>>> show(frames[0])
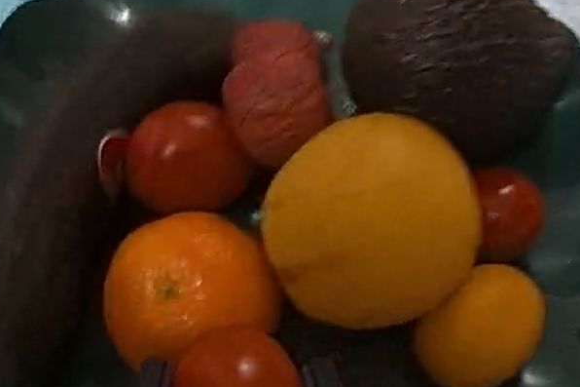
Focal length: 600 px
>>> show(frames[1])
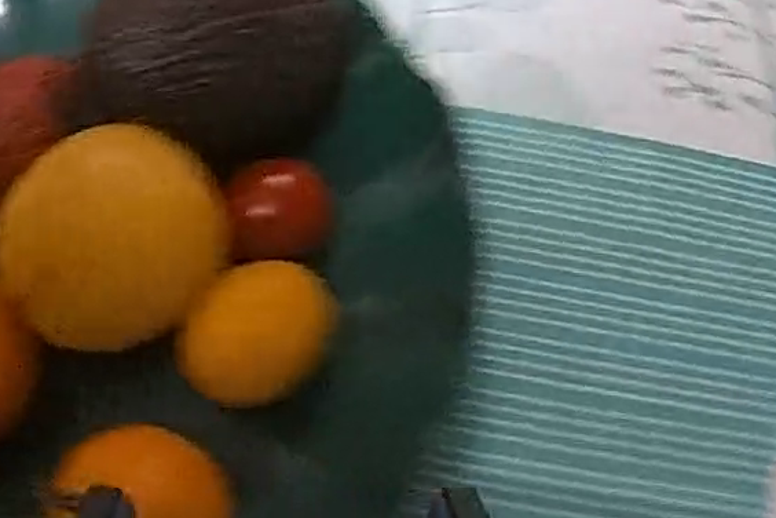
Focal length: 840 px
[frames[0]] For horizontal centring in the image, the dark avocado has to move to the left.
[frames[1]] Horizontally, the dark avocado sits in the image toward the left.
